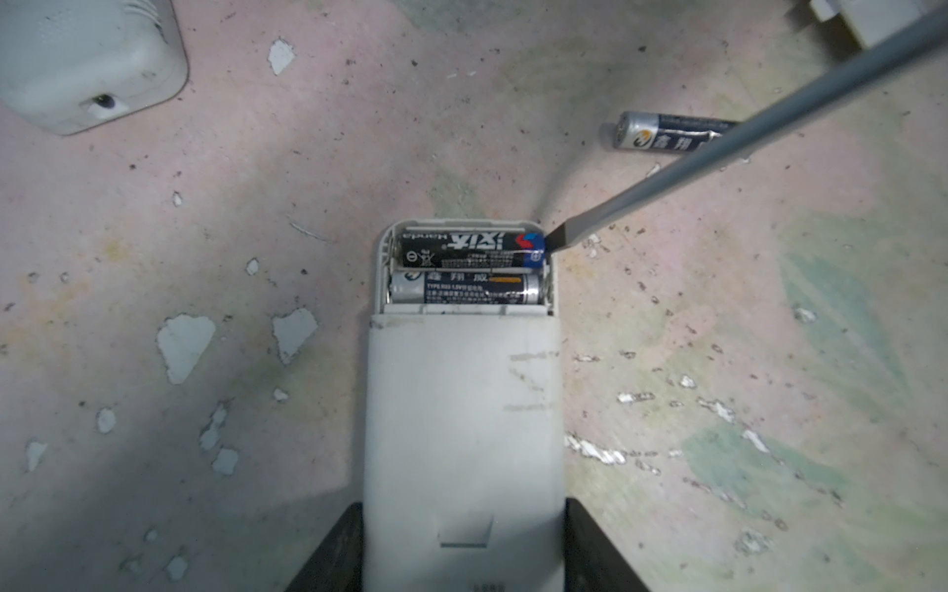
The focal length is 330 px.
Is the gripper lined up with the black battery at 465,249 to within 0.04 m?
No
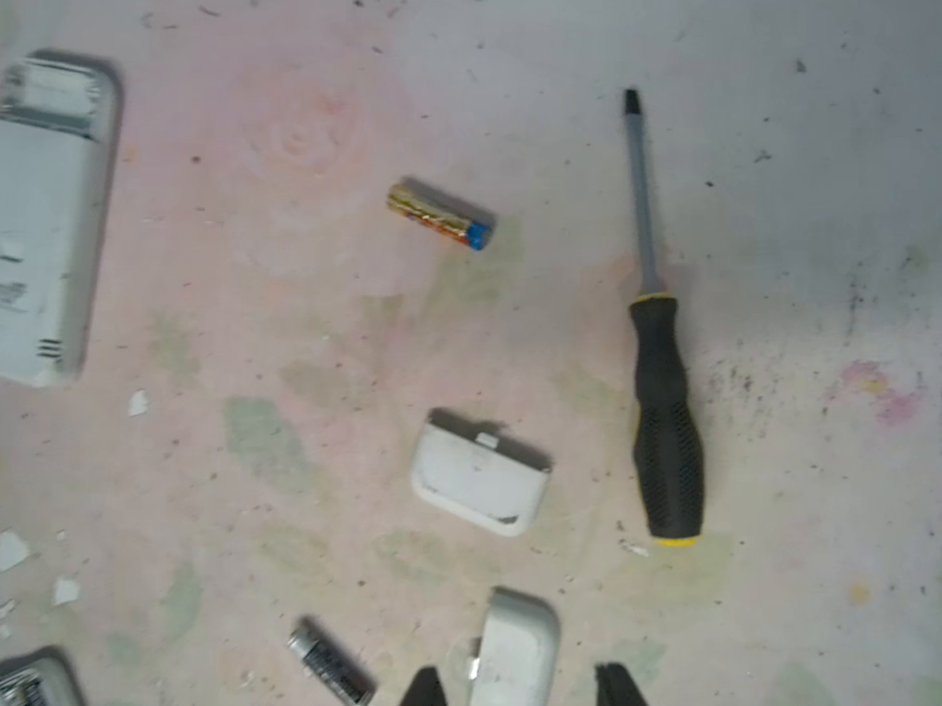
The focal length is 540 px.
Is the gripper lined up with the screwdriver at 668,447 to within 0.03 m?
No
